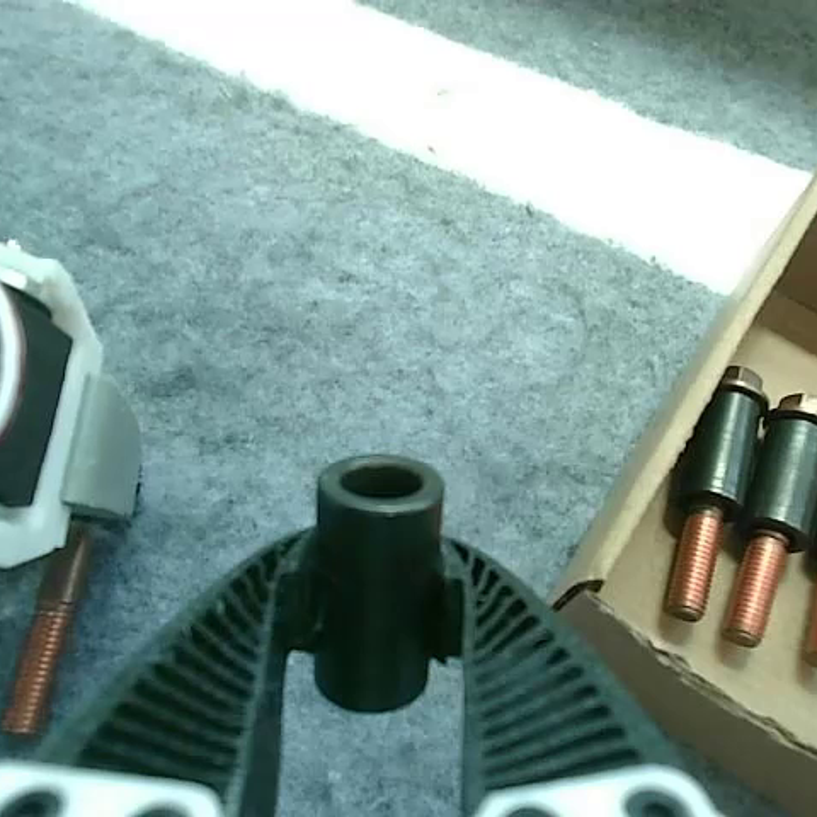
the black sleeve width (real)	20 mm
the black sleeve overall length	38 mm
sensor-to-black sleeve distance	107 mm
